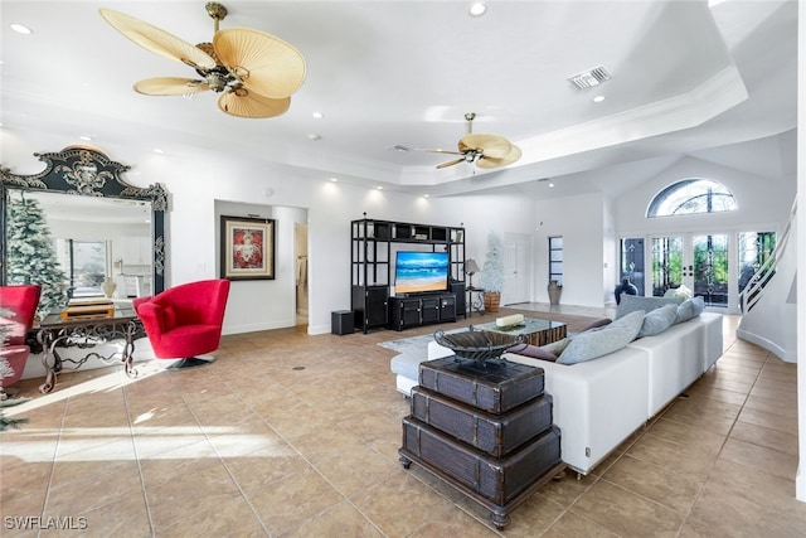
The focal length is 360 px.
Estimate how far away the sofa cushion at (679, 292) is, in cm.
438.3
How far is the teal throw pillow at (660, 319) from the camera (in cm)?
295.3
